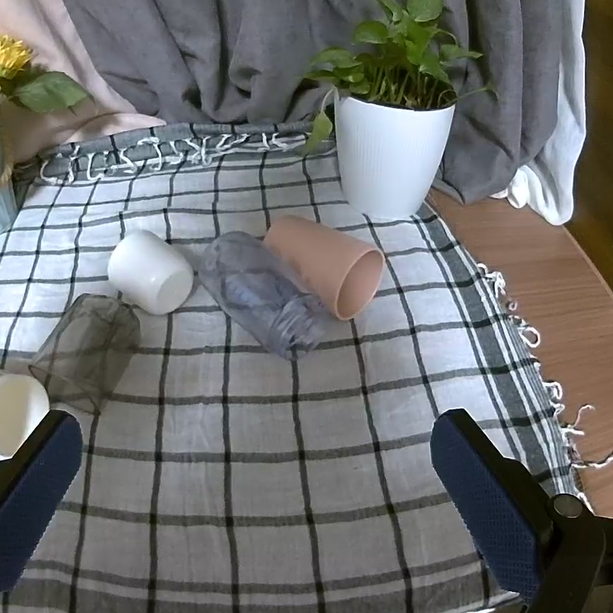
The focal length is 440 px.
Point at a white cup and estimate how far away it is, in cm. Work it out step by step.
Pixel: (148, 271)
Edges: (114, 249), (186, 298)
Span in pixels = √((186 - 114)² + (298 - 249)²) = 87 px
Physical span ≈ 8.5 cm
Distance from the camera = focal length · physical span / span in pixels = 440 · 8.5 / 87 = 43.0 cm
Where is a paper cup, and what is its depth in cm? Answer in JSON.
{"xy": [337, 267], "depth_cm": 36.8}
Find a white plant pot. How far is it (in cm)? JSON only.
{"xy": [392, 149], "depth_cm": 43.2}
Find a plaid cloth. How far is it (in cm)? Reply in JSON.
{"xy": [250, 500], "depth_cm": 29.7}
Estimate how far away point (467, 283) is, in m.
0.427
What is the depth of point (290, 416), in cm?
34.4
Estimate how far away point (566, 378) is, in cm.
34.1
